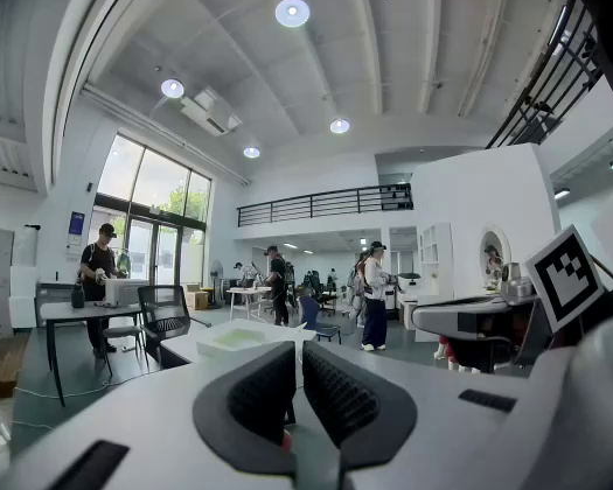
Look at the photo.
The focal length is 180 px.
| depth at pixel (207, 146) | 5.38 m. |
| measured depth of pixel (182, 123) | 4.29 m. |
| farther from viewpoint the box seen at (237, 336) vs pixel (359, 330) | Pixel (359, 330). |
